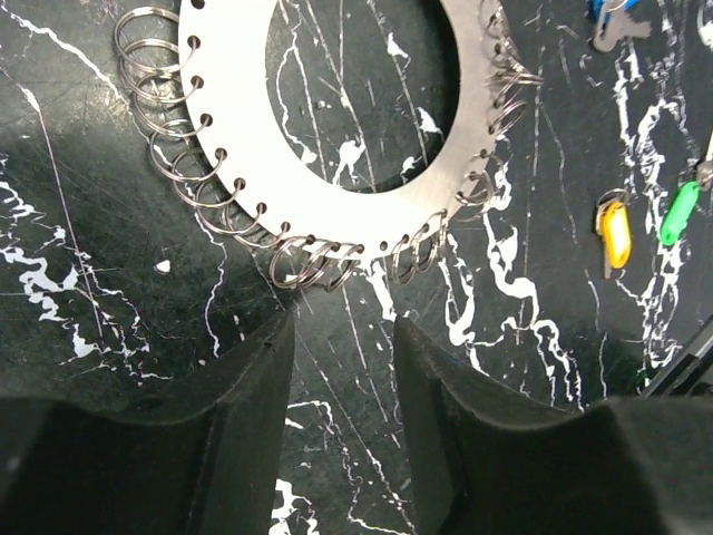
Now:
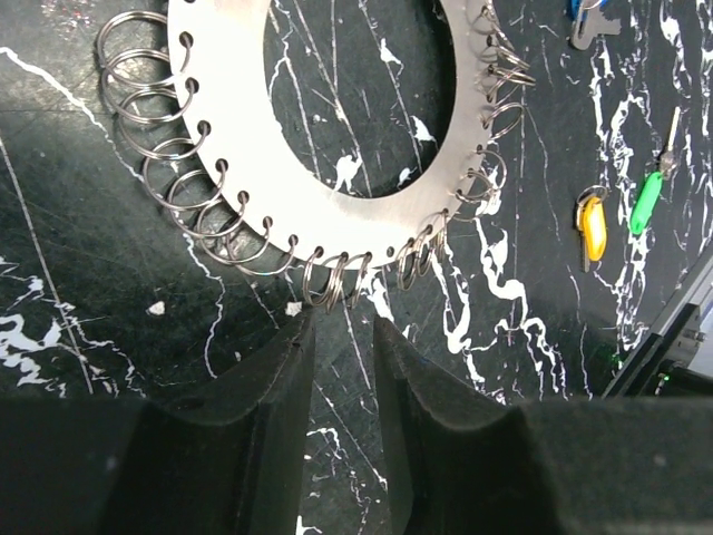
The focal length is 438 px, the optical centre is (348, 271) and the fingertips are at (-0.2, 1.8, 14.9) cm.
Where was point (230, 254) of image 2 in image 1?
[228, 225]
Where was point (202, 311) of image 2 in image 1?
[204, 273]
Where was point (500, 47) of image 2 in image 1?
[506, 56]
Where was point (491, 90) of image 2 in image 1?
[498, 95]
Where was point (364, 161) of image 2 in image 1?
[368, 147]
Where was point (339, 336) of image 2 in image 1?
[336, 312]
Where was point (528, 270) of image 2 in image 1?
[540, 270]
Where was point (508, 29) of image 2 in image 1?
[522, 29]
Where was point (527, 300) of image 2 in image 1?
[538, 300]
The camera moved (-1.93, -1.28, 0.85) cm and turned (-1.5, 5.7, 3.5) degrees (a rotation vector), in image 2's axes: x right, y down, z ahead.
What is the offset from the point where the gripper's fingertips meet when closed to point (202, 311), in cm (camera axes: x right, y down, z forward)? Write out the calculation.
Same point in image 1: (204, 273)
Lens distortion: small
With the camera's turn undone = (204, 273) rotated by (1.5, -5.7, -3.5) degrees = (154, 272)
Disparity in x = 154 - 202 = -48 px
Pixels from centre = 154 - 348 = -194 px
Depth = (focal length * move right - pixels from centre * move ahead) / disparity = (438 * (-1.93) - (-194) * 0.85) / (-48) = (-845.34 - (-164.9)) / (-48) = -680.44 / (-48) = 14.2 cm
Right of the camera = (x - centre x) * depth / focal length = (202 - 348) * 14.2 / 438 = -4.7 cm
Down from the camera = (y - centre y) * depth / focal length = (311 - 271) * 14.2 / 438 = 1.3 cm
From the fingertips = (right, down, depth) - fingertips = (-4.7, 1.3, 14.2) - (-0.2, 1.8, 14.9) = (-4.5, -0.5, -0.7) cm
If I closed now, would that point be between the fingertips? maybe
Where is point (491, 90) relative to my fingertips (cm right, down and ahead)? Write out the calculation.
Same point in image 1: (498, 95)
Lens distortion: small
With the camera's turn undone = (498, 95) rotated by (1.5, -5.7, -3.5) degrees = (441, 79)
Disparity in x = 441 - 491 = -50 px
Pixels from centre = 441 - 348 = 93 px
Depth = (focal length * move right - pixels from centre * move ahead) / disparity = (438 * (-1.93) - 93 * 0.85) / (-50) = (-845.34 - 79.05) / (-50) = -924.39 / (-50) = 18.5 cm
Right of the camera = (x - centre x) * depth / focal length = (491 - 348) * 18.5 / 438 = 6.0 cm
Down from the camera = (y - centre y) * depth / focal length = (90 - 271) * 18.5 / 438 = -7.6 cm
From the fingertips = (right, down, depth) - fingertips = (6.0, -7.6, 18.5) - (-0.2, 1.8, 14.9) = (6.2, -9.4, 3.6) cm
If I closed now, would that point be between the fingertips? no
